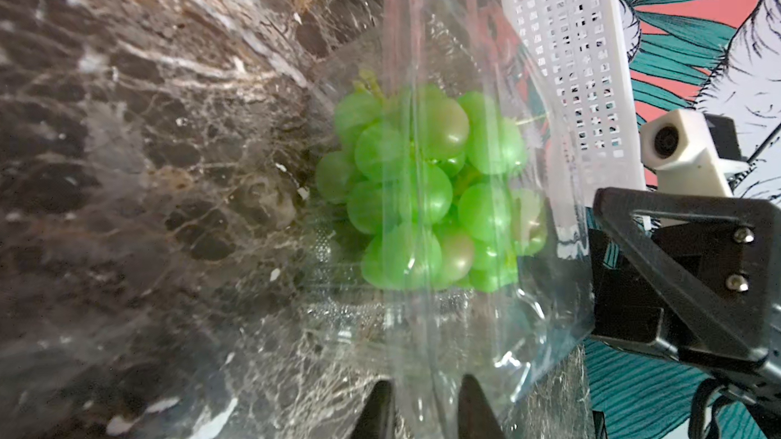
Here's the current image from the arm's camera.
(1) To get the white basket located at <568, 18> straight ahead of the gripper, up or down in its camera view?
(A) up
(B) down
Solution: A
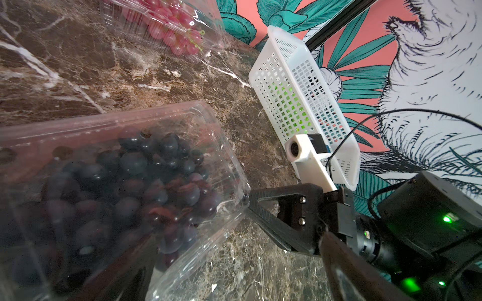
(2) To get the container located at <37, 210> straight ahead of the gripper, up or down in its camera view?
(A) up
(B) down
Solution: A
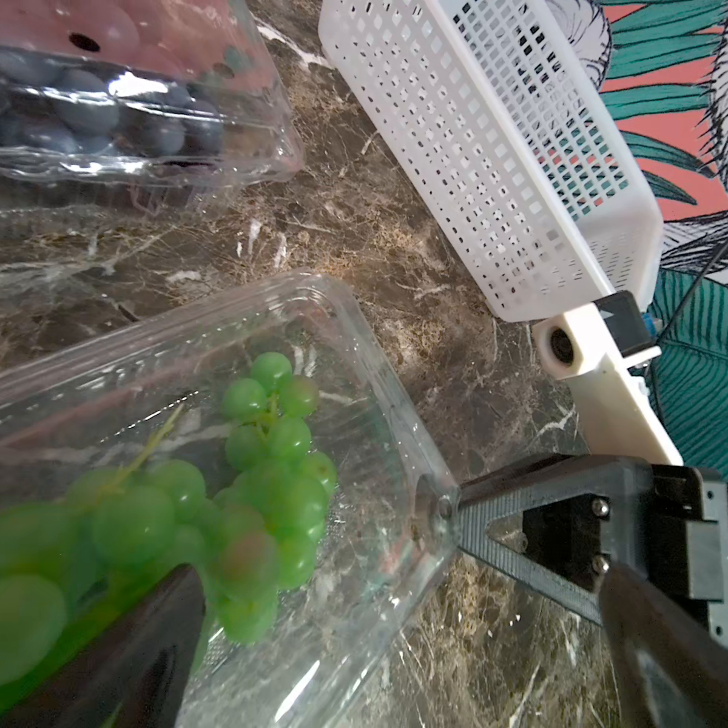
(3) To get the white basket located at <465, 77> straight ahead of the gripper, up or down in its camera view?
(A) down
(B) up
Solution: B
